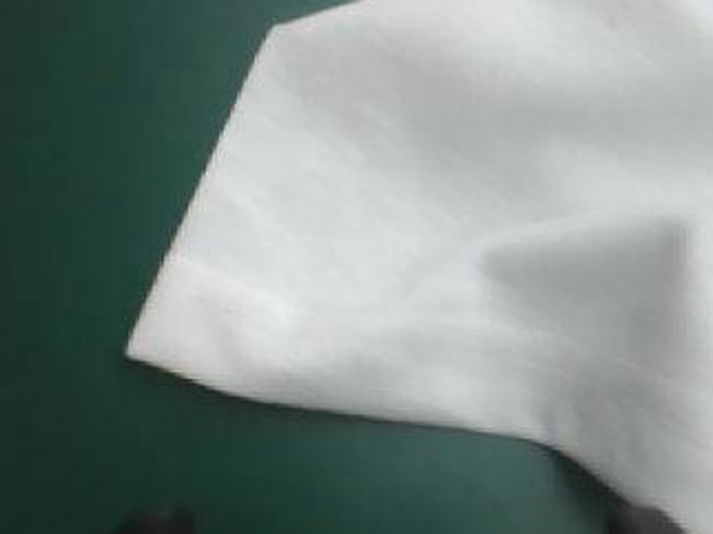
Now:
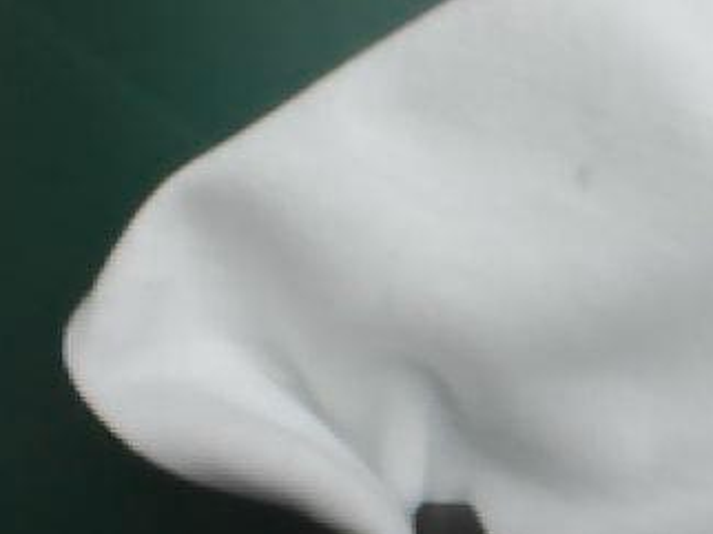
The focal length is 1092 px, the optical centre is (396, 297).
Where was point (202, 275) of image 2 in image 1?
[401, 90]
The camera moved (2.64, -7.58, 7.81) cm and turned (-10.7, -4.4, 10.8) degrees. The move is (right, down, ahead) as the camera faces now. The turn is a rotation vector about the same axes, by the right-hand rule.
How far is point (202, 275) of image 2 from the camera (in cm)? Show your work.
In image 1: (401, 90)
Lens distortion: small
Corrected for the turn = (401, 90) rotated by (10.7, 4.4, -10.8) degrees = (426, -136)
Shift in y = -136 - 275 = -411 px
Pixels from centre = -136 - 297 = -433 px
Depth = (focal length · move down - pixels from centre · move ahead) / shift = (1092 · (-7.58) - (-433) · 7.81) / (-411) = (-8277.36 - (-3381.73)) / (-411) = -4895.63 / (-411) = 11.9 cm
